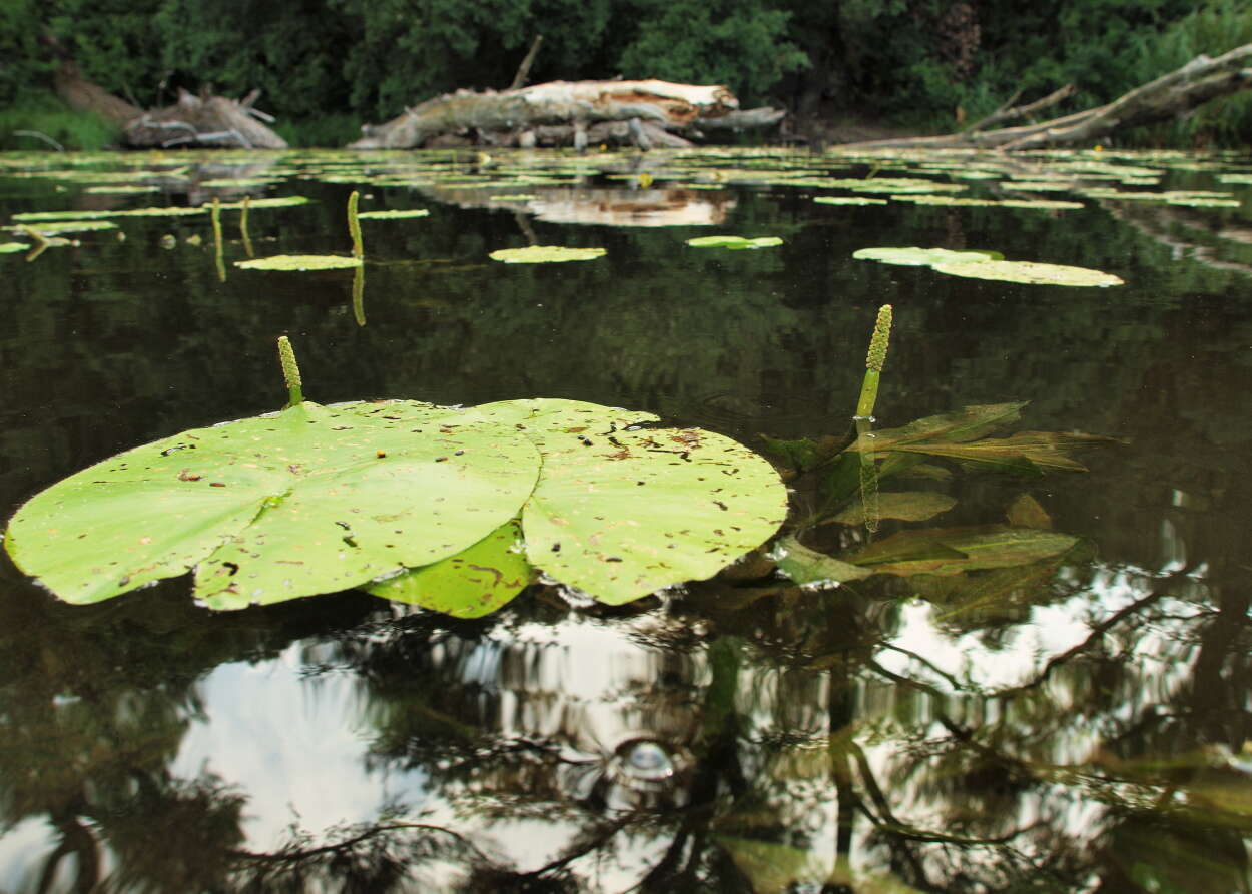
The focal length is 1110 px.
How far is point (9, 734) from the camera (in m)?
0.423
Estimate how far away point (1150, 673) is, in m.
0.450
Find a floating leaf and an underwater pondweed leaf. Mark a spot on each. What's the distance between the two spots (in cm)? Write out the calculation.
Floating leaf: at (639, 500), depth ~ 54.2 cm
Underwater pondweed leaf: at (961, 550), depth ~ 52.4 cm
Gap in the image plane ~ 15.4 cm
Depth gap = 54.2 - 52.4 = 1.8 cm
Distance = sqrt(gap in the image plane**2 + depth gap**2) = sqrt(15.4**2 + 1.8**2) = 15.5 cm
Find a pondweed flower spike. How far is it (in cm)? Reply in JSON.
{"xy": [874, 362], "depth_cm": 62.9}
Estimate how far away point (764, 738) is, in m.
0.423
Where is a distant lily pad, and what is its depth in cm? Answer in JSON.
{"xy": [1030, 273], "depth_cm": 108.6}
